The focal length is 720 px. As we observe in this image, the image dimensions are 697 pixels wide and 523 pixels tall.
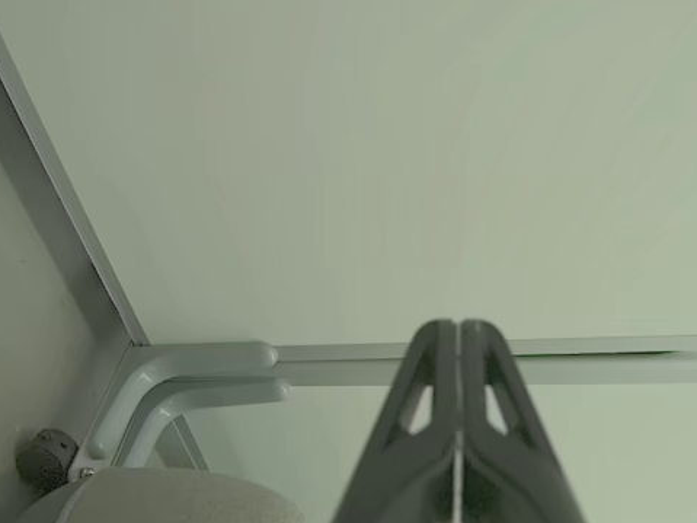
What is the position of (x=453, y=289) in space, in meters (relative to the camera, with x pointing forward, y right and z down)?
(0.788, 0.118, 0.031)

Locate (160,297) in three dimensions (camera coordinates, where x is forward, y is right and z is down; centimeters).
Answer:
(85.5, -21.3, 4.3)

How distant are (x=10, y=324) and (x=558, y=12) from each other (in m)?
0.623

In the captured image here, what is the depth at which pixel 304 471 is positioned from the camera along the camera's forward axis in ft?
3.356

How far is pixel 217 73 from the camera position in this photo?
672 mm

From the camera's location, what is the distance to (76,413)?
883 mm

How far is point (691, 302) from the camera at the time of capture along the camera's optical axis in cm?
75.4

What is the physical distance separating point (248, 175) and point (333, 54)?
0.518 ft

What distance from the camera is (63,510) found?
71.2 centimetres

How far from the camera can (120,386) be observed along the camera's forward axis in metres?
0.910

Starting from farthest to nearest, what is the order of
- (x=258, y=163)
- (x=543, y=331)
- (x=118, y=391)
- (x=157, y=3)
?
(x=118, y=391)
(x=543, y=331)
(x=258, y=163)
(x=157, y=3)

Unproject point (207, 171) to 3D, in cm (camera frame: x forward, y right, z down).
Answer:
(73.8, -13.7, -8.9)

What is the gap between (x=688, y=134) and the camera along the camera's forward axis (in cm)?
63.6

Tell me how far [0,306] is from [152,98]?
27.4 cm

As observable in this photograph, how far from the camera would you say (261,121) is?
69.6cm

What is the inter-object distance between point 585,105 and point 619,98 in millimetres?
30

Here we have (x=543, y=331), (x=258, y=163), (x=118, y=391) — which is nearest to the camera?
(x=258, y=163)

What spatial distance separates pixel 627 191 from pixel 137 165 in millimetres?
487

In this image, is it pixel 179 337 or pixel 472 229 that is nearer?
pixel 472 229

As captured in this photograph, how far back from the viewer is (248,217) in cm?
76.8

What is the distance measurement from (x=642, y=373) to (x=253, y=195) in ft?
1.609

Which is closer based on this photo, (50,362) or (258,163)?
(258,163)
